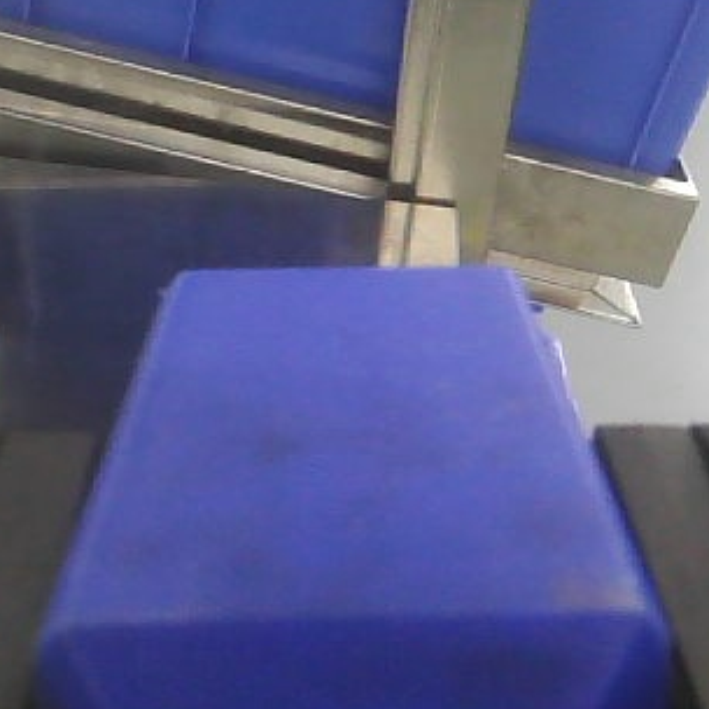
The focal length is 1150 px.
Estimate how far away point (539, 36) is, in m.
0.691
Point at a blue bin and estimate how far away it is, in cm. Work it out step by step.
Location: (355, 570)
Endpoints: (78, 529), (626, 529)
Size in pixels = 626 - 78 = 548 px
Physical size ≈ 4.0 cm
Distance = focal length · physical size / size in pixels = 1150 · 4.0 / 548 = 8.4 cm
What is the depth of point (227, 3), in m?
0.700
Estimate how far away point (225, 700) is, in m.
0.076
